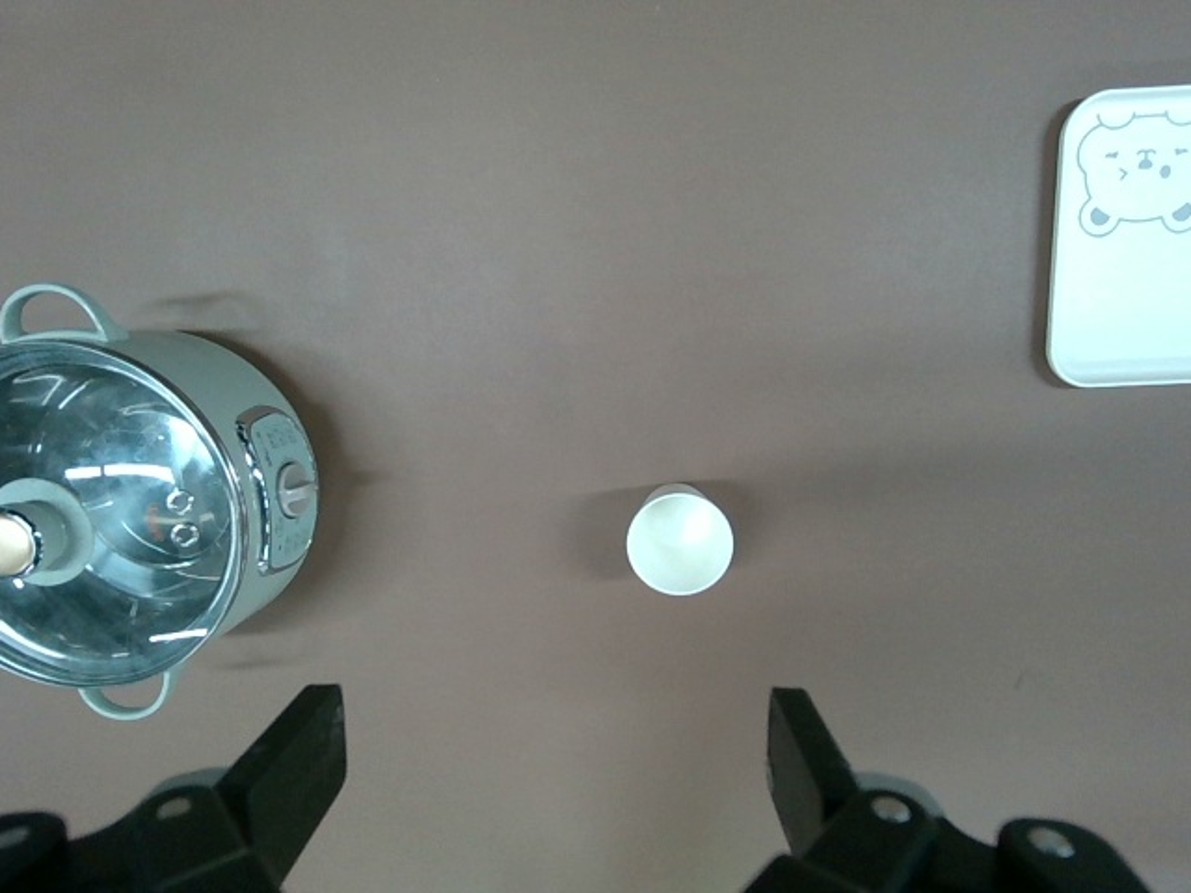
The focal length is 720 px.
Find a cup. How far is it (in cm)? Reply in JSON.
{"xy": [678, 540], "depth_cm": 51.7}
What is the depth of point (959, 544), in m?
0.60
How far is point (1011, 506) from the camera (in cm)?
59.6
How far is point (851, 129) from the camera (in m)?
0.55
